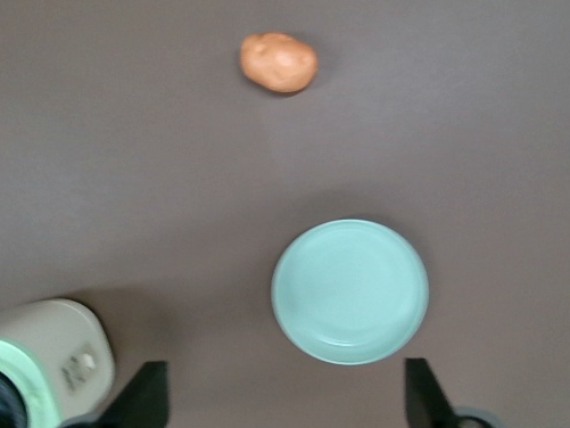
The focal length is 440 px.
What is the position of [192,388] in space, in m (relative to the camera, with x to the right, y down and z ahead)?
(-0.131, 0.250, 0.640)

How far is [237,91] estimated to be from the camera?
0.565 metres

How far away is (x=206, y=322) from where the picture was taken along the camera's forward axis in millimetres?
622

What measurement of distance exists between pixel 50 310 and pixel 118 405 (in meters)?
0.529

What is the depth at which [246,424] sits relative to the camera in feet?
2.105

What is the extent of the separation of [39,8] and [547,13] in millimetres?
639

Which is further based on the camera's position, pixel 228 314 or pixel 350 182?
pixel 228 314

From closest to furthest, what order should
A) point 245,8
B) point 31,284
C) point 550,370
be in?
1. point 245,8
2. point 550,370
3. point 31,284

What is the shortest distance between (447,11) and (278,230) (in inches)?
13.77

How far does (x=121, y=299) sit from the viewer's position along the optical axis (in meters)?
0.628

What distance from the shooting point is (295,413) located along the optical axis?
0.631m

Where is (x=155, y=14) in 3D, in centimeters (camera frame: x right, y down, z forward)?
(-16.3, -25.2, 56.0)

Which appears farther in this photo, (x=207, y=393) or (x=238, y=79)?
(x=207, y=393)

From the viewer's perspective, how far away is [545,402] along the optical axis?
592 mm

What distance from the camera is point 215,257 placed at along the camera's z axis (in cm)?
60.5

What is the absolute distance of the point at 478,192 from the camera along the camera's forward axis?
1.818ft

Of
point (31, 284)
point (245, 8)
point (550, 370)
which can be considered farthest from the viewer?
point (31, 284)

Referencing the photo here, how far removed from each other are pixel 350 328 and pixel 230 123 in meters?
0.317

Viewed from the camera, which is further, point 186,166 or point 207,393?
point 207,393

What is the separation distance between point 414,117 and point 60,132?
464 mm

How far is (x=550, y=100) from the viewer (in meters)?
0.526

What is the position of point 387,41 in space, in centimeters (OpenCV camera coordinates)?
(12.8, -21.6, 53.6)

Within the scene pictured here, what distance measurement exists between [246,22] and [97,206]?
31.4cm
